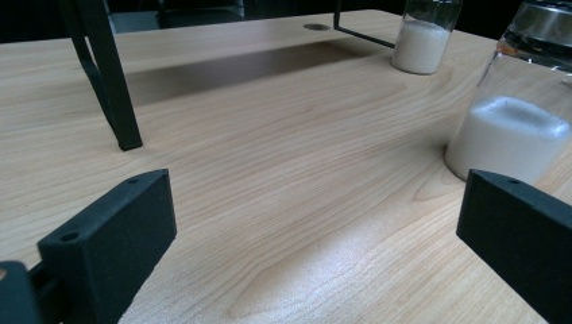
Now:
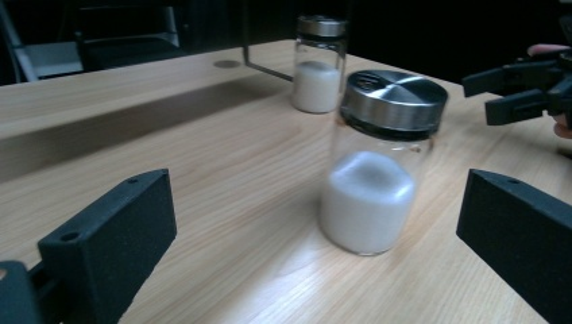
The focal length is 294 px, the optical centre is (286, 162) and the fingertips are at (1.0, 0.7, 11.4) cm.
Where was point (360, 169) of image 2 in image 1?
[506, 109]
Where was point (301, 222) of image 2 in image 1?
[427, 160]
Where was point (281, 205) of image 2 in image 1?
[404, 145]
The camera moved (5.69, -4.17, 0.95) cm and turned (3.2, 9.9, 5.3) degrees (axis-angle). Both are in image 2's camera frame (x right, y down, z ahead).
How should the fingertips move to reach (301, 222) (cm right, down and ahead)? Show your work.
Match in image 1: (427, 160)
Lens distortion: small
Without the rotation = (427, 160) rotated by (-3.2, -9.9, -5.3) degrees = (369, 166)
Disparity in x = 369 - 301 = 68 px
Pixels from centre = 369 - 286 = 83 px
Depth = (focal length * move right - pixels from centre * move ahead) / disparity = (294 * 5.69 - 83 * 0.95) / 68 = (1672.86 - 78.85) / 68 = 1594.01 / 68 = 23.4 cm
Right of the camera = (x - centre x) * depth / focal length = (301 - 286) * 23.4 / 294 = 1.2 cm
Down from the camera = (y - centre y) * depth / focal length = (222 - 162) * 23.4 / 294 = 4.8 cm
Offset = (right, down, depth) - fingertips = (1.2, 4.8, 23.4) - (1.0, 0.7, 11.4) = (0.2, 4.1, 12.0) cm
If I closed now, would that point be between the fingertips? no
